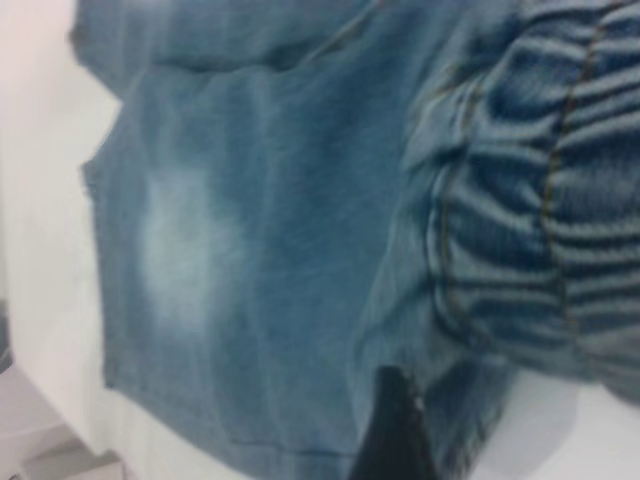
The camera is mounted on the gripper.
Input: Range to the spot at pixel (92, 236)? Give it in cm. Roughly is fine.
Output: It's 51 cm away.
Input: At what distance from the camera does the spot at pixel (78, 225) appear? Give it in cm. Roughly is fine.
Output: I'd estimate 55 cm.
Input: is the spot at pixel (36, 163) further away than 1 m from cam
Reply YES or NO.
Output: NO
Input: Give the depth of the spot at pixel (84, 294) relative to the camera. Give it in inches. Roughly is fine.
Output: I'd estimate 22 in.
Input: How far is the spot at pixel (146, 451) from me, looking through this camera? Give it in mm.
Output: Around 446 mm.
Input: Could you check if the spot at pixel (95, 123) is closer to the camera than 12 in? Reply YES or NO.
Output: NO
